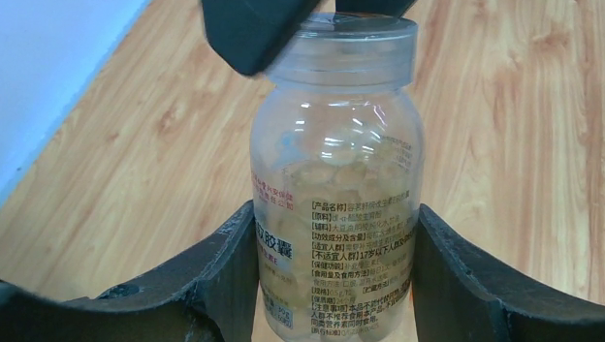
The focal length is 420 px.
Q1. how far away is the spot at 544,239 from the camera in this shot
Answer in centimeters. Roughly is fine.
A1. 37 cm.

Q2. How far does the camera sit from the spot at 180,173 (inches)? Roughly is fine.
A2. 20 in.

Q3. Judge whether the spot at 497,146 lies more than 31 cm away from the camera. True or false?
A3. True.

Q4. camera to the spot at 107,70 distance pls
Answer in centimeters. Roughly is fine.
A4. 62 cm.

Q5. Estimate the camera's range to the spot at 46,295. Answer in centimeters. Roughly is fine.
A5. 46 cm.

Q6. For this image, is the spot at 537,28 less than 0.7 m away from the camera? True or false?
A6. True.

